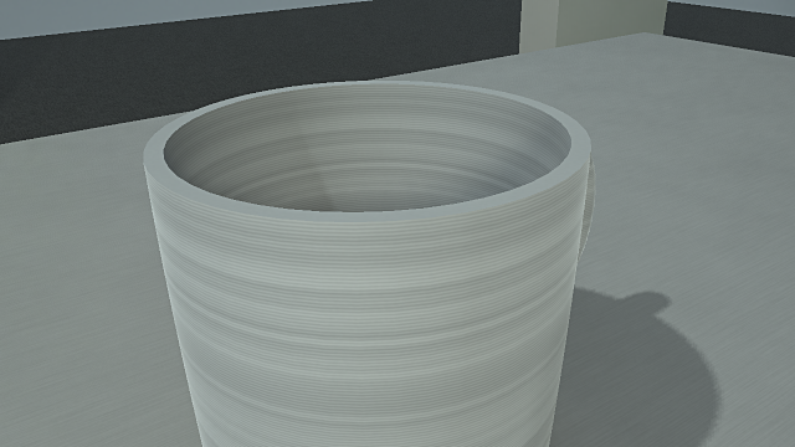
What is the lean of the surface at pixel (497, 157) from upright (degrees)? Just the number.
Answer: 1
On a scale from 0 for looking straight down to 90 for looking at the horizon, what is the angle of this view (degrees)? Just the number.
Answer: 65
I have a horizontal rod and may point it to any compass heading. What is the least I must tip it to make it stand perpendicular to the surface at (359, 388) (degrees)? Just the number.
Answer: 2
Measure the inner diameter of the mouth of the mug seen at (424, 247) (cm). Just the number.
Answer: 8
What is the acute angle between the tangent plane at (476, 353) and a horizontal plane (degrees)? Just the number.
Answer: 88
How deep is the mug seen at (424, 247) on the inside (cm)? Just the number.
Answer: 7
